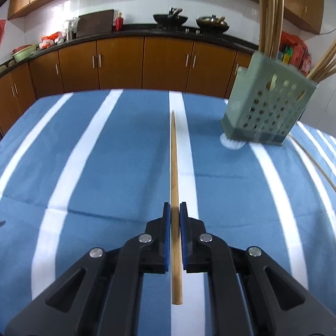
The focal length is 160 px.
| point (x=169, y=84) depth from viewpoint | 1.204 m |
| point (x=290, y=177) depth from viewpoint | 0.194 m |
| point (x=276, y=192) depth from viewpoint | 0.172 m |
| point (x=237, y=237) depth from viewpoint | 0.133 m |
